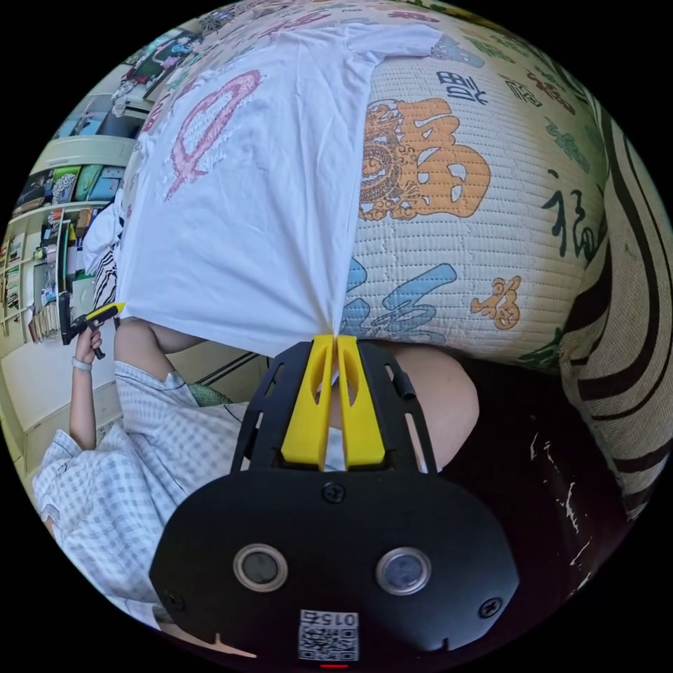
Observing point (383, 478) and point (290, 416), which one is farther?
point (290, 416)

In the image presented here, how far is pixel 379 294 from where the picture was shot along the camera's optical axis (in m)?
0.207

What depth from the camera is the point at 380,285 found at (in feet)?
0.663

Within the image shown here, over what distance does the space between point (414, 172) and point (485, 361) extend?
264 mm

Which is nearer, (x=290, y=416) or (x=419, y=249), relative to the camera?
(x=290, y=416)

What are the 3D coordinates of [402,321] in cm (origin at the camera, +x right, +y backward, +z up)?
(7.5, -22.2, 2.3)

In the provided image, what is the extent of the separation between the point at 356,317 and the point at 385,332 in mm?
42

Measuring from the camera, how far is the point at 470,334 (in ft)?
0.666

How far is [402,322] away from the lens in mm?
223

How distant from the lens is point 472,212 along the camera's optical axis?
147 mm

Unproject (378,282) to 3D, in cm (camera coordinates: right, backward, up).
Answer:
(4.4, -20.2, 6.2)

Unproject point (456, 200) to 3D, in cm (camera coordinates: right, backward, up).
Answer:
(12.0, -14.9, 14.3)

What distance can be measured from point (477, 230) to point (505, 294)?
74 mm

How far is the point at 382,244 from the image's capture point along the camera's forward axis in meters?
0.186

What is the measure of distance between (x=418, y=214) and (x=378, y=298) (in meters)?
0.100

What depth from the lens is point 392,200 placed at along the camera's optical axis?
169 millimetres

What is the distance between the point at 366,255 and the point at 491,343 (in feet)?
0.617

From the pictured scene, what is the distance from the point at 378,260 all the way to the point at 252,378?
42.11 inches

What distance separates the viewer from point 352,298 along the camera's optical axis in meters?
0.218

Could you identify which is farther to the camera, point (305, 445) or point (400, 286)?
point (400, 286)

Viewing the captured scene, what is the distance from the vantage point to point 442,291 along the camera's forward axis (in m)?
0.185

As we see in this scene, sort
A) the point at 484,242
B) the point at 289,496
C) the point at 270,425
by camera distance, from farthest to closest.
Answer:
1. the point at 484,242
2. the point at 270,425
3. the point at 289,496

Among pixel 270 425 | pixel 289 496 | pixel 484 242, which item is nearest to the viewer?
pixel 289 496
